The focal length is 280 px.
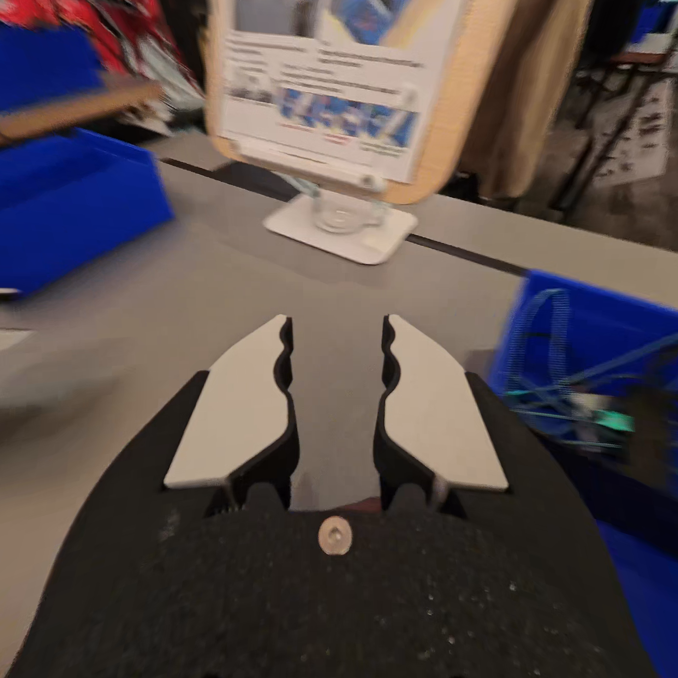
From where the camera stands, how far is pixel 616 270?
414 millimetres

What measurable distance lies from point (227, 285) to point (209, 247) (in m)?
0.104

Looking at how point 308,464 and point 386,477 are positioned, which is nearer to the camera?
point 386,477

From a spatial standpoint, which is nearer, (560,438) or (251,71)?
(560,438)

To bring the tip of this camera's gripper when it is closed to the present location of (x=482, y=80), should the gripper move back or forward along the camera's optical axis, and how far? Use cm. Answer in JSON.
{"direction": "forward", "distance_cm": 11.7}

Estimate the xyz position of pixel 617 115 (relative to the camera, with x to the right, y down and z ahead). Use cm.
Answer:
(149.7, -120.2, 152.8)

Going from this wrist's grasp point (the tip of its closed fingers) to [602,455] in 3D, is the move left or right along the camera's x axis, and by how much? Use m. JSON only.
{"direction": "right", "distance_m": 0.224}

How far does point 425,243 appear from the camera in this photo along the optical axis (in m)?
0.462

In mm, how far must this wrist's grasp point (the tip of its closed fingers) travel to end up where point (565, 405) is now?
266

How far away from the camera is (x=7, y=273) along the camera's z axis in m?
0.364

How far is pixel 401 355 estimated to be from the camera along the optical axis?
0.327 ft

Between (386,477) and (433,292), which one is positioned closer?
(386,477)

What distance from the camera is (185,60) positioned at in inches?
44.05

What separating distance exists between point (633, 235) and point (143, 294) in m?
2.502

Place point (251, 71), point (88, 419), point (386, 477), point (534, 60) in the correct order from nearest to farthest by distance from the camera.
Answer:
point (386, 477), point (88, 419), point (251, 71), point (534, 60)

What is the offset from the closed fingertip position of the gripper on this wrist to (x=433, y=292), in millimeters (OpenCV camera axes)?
(130, -54, 249)

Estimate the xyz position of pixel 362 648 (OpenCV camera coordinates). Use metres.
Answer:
(0.003, 0.041, 0.038)

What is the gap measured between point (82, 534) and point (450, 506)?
73 mm

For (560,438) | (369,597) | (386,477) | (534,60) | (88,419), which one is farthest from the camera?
(534,60)

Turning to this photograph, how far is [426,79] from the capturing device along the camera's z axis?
27.7 cm

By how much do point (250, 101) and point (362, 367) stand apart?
0.364m

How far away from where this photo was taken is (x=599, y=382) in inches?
10.91

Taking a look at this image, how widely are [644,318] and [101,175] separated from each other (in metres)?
0.645

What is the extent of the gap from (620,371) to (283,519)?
35.2cm

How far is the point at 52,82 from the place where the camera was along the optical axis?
637mm

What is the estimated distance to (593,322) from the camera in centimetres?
25.9

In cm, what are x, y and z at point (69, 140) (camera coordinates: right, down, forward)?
(-47.4, -34.9, 50.0)
